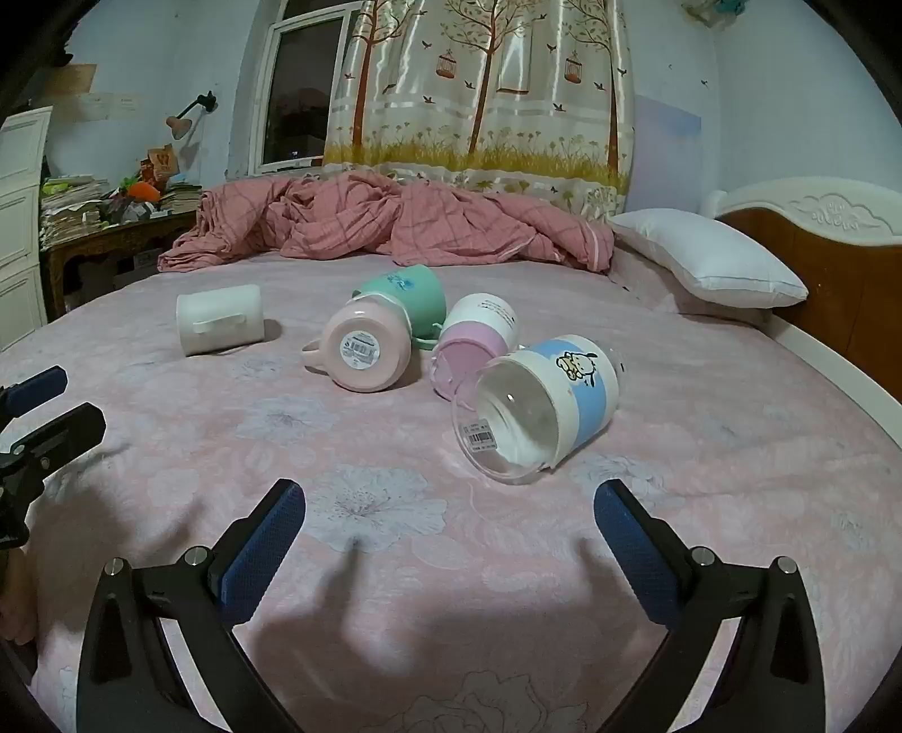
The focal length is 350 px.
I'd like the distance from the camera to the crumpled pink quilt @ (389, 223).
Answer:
approximately 98.3 centimetres
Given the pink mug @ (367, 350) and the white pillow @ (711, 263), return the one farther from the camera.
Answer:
the white pillow
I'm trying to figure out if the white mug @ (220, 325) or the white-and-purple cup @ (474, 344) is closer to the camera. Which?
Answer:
the white-and-purple cup
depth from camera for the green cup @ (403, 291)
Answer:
approximately 37.9 centimetres
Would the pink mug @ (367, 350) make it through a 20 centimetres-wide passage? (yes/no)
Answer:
yes
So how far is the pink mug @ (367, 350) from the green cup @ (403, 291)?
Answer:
approximately 11.6 centimetres
